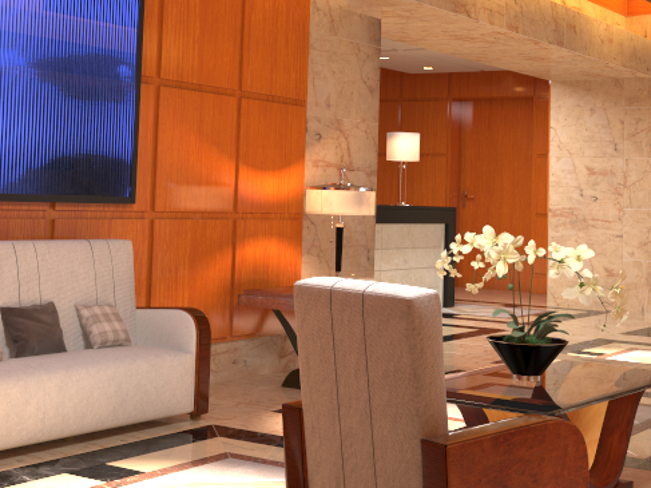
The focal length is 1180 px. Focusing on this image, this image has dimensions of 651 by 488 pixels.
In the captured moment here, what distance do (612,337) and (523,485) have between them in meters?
8.10

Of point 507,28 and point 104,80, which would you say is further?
point 507,28

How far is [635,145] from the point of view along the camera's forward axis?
13902 millimetres

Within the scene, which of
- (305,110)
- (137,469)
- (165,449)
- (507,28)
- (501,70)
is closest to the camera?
(137,469)

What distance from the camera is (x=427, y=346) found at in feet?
10.5

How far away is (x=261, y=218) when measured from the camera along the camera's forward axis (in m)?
8.04

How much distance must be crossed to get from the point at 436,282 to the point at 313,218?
5.18 m

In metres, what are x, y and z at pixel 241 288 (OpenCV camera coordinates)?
(-0.55, 0.28, 7.86)

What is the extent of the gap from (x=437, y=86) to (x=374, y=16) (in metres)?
7.75

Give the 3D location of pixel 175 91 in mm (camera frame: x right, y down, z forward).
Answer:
(-917, -932, 7202)

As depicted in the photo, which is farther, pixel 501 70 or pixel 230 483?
pixel 501 70

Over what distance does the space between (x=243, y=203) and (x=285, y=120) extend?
2.37ft

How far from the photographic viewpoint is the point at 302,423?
3647mm

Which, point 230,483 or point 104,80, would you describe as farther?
point 104,80

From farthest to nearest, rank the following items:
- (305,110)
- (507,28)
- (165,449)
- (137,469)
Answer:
1. (507,28)
2. (305,110)
3. (165,449)
4. (137,469)

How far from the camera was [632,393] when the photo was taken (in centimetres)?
513

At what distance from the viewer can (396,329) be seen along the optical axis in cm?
323

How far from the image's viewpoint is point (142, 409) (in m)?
6.02

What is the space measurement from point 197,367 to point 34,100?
64.6 inches

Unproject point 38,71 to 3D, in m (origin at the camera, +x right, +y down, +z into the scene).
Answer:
(-1.52, -0.91, 6.21)

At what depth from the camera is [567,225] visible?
1440 cm

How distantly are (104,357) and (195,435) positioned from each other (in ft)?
1.99

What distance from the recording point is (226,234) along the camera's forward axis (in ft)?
25.3
